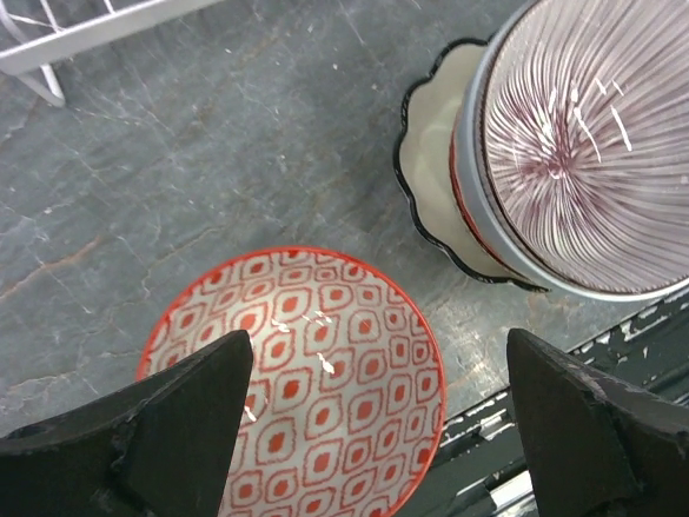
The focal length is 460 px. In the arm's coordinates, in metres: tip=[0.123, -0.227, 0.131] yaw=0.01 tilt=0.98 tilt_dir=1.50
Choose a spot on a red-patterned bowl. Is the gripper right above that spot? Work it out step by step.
Red-patterned bowl: at (338, 435)
Going straight down, the gripper lands at: (360, 336)
Gap right in the image ~ -0.010 m
Gap up in the image ~ -0.046 m
Image right, in the arm's axes = (cos(yaw), sin(yaw)) = (cos(0.01), sin(0.01)) = (1.000, 0.010)
Image up, in the arm's axes = (-sin(yaw), cos(yaw)) = (-0.010, 1.000)
Move = gap right * image right + gap up * image up = -0.010 * (1.000, 0.010) + (-0.046) * (-0.010, 1.000) = (-0.010, -0.046) m
New position = tip + move = (0.123, -0.227) + (-0.010, -0.046) = (0.113, -0.273) m
Length of the move = sqrt((-0.010)**2 + (-0.046)**2) = 0.047 m
Lined up (within 0.02 m)? 0.047 >= 0.02, so no
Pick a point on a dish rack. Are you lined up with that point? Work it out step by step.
Dish rack: at (119, 20)
Going straight down, the gripper lands at: (360, 336)
Gap right in the image ~ -0.111 m
Gap up in the image ~ 0.144 m
Image right, in the arm's axes = (cos(yaw), sin(yaw)) = (cos(0.01), sin(0.01)) = (1.000, 0.010)
Image up, in the arm's axes = (-sin(yaw), cos(yaw)) = (-0.010, 1.000)
Move = gap right * image right + gap up * image up = -0.111 * (1.000, 0.010) + 0.144 * (-0.010, 1.000) = (-0.112, 0.143) m
New position = tip + move = (0.123, -0.227) + (-0.112, 0.143) = (0.011, -0.084) m
Length of the move = sqrt((-0.112)**2 + 0.143**2) = 0.182 m
Lined up (within 0.02 m)? 0.182 >= 0.02, so no
